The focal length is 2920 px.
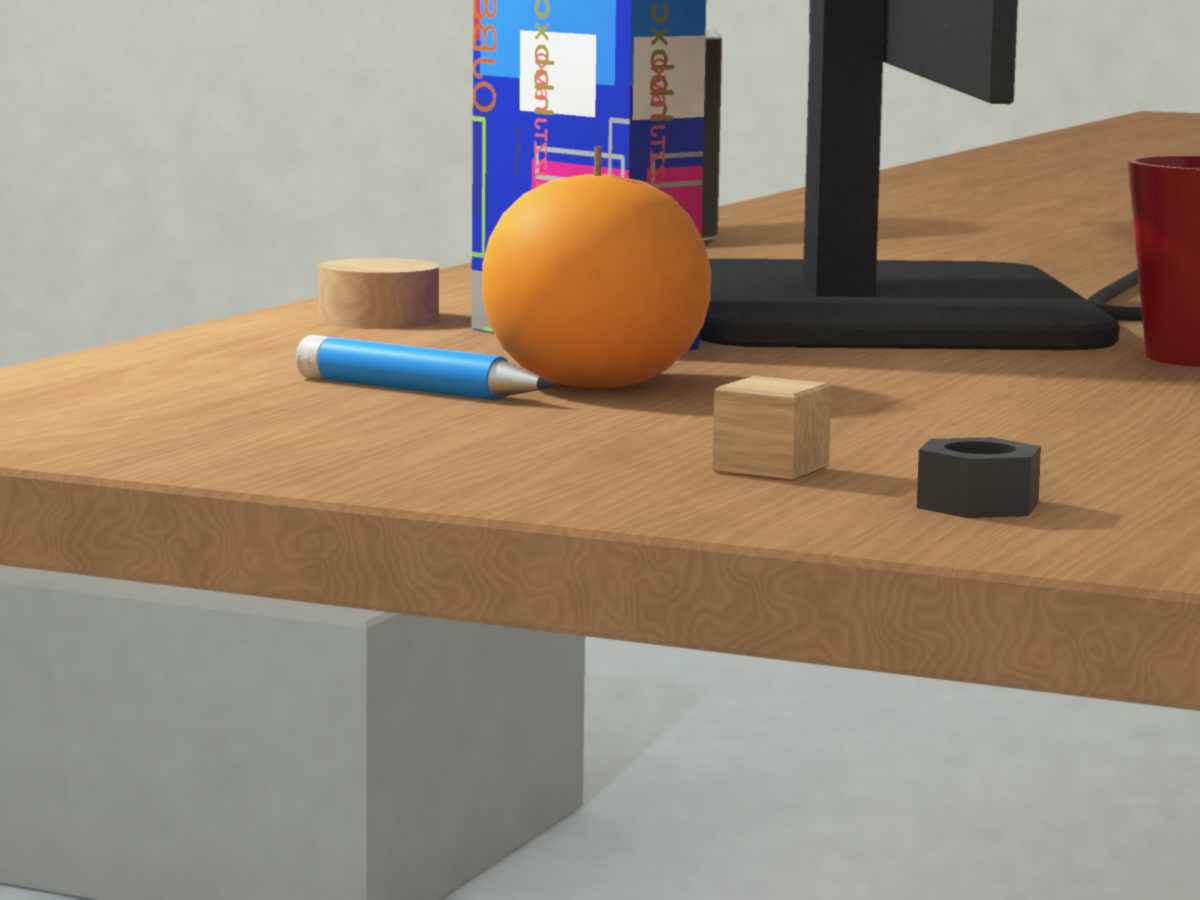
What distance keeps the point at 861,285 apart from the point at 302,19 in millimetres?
2632

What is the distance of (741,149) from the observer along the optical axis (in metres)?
3.853

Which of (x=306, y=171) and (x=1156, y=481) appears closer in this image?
(x=1156, y=481)

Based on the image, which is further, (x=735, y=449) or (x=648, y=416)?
(x=648, y=416)

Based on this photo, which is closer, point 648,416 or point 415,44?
point 648,416

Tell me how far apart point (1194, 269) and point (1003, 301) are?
129mm

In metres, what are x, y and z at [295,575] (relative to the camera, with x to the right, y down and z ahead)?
(-0.087, 0.036, 0.834)

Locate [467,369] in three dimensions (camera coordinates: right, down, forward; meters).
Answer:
(-0.046, -0.028, 1.002)

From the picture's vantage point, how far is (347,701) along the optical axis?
2.246 metres

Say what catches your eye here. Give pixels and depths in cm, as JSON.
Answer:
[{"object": "cylinder", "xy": [378, 293], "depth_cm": 117.2}, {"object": "monitor", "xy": [849, 204], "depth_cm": 121.2}]

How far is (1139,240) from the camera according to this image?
111.5 centimetres

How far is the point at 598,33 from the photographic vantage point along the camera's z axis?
109.8cm

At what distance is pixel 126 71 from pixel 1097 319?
274.2 cm

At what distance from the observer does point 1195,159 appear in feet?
3.760

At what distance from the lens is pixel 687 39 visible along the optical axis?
110.4cm

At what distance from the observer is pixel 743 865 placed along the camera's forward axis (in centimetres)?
249.4

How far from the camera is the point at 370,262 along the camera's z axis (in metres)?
1.204

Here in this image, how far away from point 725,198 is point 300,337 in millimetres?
2744
